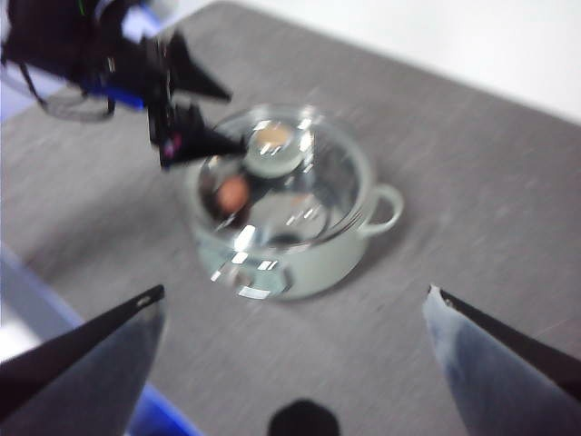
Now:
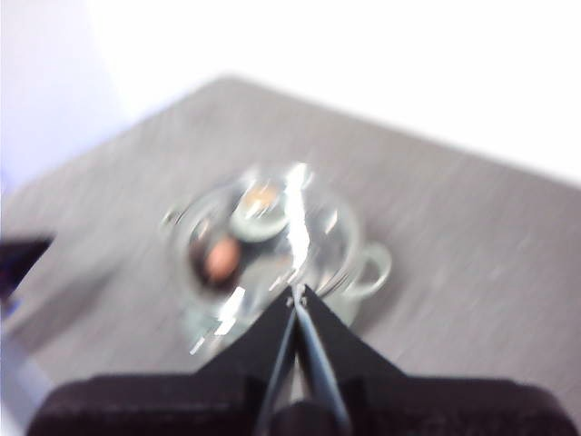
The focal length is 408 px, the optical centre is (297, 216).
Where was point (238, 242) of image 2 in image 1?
[249, 177]
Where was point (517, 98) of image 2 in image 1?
[536, 31]
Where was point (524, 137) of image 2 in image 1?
[538, 73]
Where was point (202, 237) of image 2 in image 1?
[212, 172]
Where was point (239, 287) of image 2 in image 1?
[248, 223]
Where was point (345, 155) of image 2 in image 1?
[352, 89]
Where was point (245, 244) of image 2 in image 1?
[257, 180]
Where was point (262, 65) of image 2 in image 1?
out of view
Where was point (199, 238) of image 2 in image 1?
[209, 173]
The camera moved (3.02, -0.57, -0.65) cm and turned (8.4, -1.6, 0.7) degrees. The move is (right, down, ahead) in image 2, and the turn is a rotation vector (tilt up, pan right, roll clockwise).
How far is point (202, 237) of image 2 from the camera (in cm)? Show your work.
In image 1: (212, 172)
Lens distortion: small
With the camera's turn undone = (212, 172) rotated by (-8.4, 1.6, -0.7) degrees = (224, 233)
Parallax in x = 224 - 202 = 22 px
Pixels from centre = 224 - 297 = -73 px
Depth = (focal length * move right - pixels from centre * move ahead) / parallax = (408 * 3.02 - (-73) * (-0.65)) / 22 = (1232.16 - 47.45) / 22 = 1184.71 / 22 = 53.9 cm
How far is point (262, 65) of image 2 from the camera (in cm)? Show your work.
In image 1: out of view, so can't triangulate
Estimated depth: about 102.6 cm
